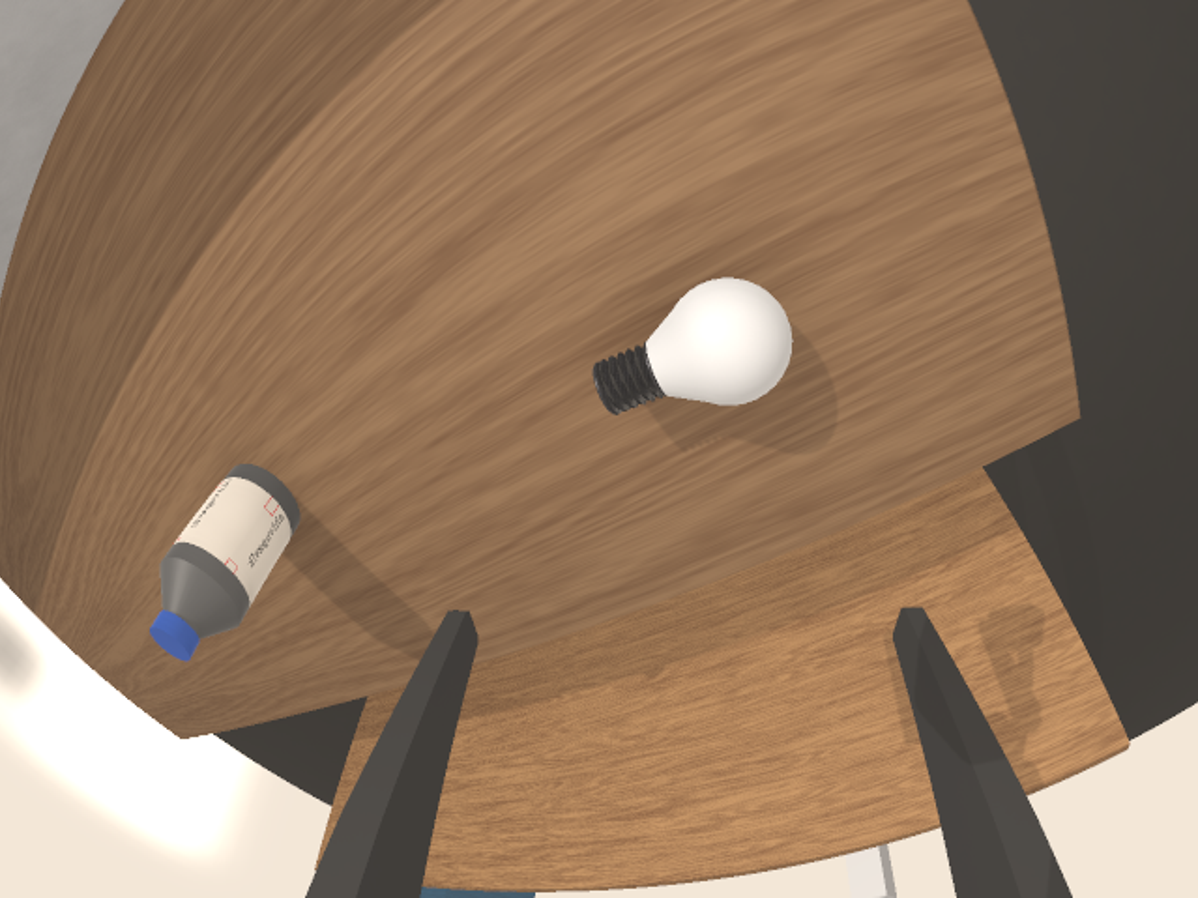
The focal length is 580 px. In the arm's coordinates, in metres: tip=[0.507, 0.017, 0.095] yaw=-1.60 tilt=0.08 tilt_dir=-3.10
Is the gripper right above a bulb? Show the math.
Bulb: at (704, 350)
Spot straight below the gripper: (681, 374)
Offset right in the image ≈ 0.009 m
Offset up in the image ≈ 0.013 m
Image right, in the arm's axes = (cos(yaw), sin(yaw)) = (cos(-1.60), sin(-1.60)) = (-0.029, -1.000)
Image up, in the arm's axes = (-sin(yaw), cos(yaw)) = (1.000, -0.029)
Move = offset right · image right + offset up · image up = 0.009 · (-0.029, -1.000) + 0.013 · (1.000, -0.029) = (0.013, -0.009) m
New position = tip + move = (0.507, 0.017) + (0.013, -0.009) = (0.520, 0.008) m
Distance to move = √(0.013² + (-0.009)²) = 0.016 m
Lined up (within 0.02 m)? 0.016 < 0.02, so yes
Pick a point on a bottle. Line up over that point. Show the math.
Bottle: at (223, 558)
Spot straight below the gripper: (681, 374)
Offset right in the image ≈ -0.265 m
Offset up in the image ≈ -0.091 m
Image right, in the arm's axes = (cos(yaw), sin(yaw)) = (cos(-1.60), sin(-1.60)) = (-0.029, -1.000)
Image up, in the arm's axes = (-sin(yaw), cos(yaw)) = (1.000, -0.029)
Move = offset right · image right + offset up · image up = -0.265 · (-0.029, -1.000) + (-0.091) · (1.000, -0.029) = (-0.083, 0.268) m
New position = tip + move = (0.507, 0.017) + (-0.083, 0.268) = (0.424, 0.285) m
Distance to move = √((-0.083)² + 0.268²) = 0.281 m
Lined up before moving (within 0.02 m)? 0.281 ≥ 0.02, so no
